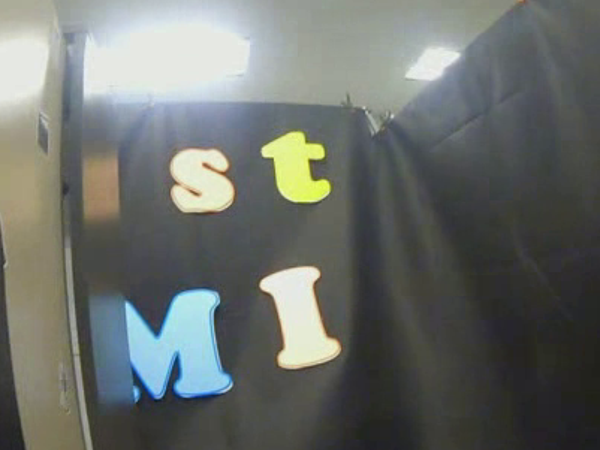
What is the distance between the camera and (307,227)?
138.8cm

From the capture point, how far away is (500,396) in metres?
0.83

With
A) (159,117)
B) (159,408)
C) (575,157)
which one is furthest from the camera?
(159,117)

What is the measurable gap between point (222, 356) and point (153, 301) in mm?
248

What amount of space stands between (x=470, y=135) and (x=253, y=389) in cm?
87.9

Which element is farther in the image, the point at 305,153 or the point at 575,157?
the point at 305,153

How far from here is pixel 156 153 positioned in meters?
1.41

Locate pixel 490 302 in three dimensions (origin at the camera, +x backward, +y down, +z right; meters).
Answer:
(-0.929, 0.164, 0.398)

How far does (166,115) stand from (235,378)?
3.140 feet

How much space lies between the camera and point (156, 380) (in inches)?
43.50

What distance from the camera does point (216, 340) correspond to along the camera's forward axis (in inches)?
46.52

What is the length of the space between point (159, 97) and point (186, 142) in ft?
0.77

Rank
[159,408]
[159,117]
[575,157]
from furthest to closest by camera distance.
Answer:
[159,117]
[159,408]
[575,157]

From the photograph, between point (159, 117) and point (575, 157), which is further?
point (159, 117)

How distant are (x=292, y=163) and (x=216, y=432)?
0.92 metres

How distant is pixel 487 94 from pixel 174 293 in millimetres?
953

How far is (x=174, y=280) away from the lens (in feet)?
4.06

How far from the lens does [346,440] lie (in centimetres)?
110.2

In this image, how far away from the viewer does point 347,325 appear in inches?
49.27

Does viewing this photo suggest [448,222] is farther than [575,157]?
Yes

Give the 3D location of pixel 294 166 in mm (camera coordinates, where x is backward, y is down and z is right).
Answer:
(-1488, -208, -15)

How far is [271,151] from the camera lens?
1.50m

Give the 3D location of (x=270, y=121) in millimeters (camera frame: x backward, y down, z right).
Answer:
(-1558, -391, -89)
